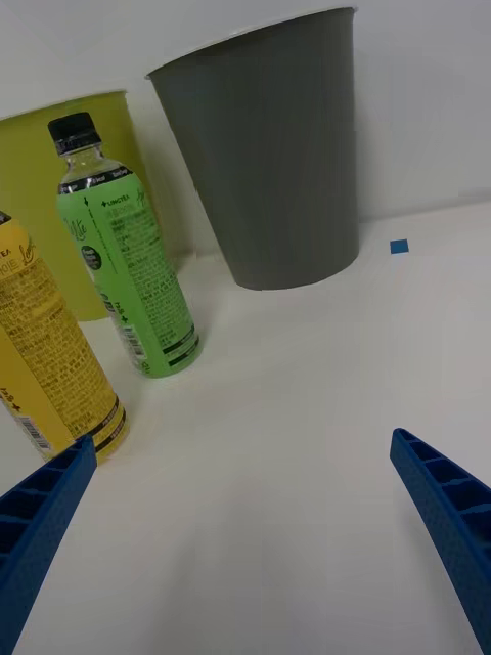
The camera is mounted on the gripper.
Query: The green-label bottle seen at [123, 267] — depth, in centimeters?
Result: 29.6 cm
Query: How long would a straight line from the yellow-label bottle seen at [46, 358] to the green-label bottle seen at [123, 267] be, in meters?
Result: 0.091 m
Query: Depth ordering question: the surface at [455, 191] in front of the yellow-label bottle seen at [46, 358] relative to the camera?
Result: no
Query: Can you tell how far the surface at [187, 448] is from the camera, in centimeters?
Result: 26.7 cm
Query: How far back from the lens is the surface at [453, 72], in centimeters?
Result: 44.6 cm
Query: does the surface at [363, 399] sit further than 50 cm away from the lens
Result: no
